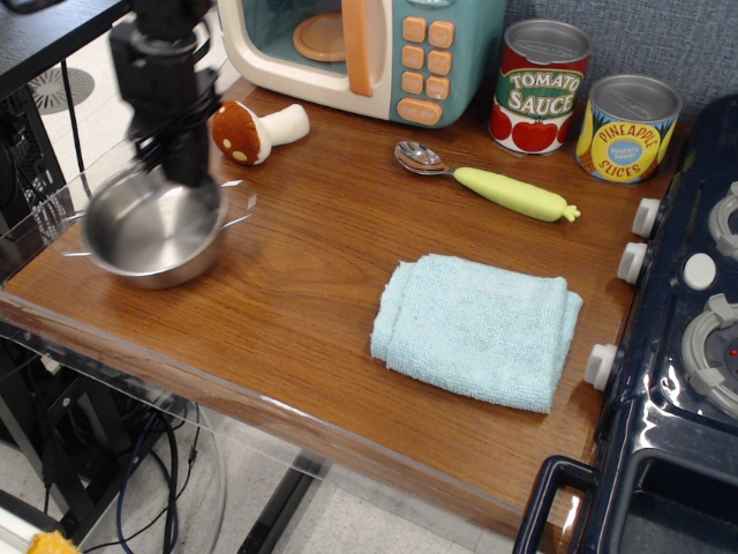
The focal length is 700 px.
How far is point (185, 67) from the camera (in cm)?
44.8
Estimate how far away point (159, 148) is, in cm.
46.0
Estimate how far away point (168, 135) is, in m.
0.468
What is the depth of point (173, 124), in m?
0.467
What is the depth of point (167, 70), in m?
0.440
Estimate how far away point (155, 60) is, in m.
0.438
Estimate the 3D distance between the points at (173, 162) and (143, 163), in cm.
4.8
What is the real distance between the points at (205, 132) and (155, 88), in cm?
5.0
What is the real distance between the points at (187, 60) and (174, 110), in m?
0.033
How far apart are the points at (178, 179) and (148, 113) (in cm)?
6.3
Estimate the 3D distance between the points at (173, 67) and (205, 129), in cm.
6.1
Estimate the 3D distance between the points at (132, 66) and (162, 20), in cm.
4.3
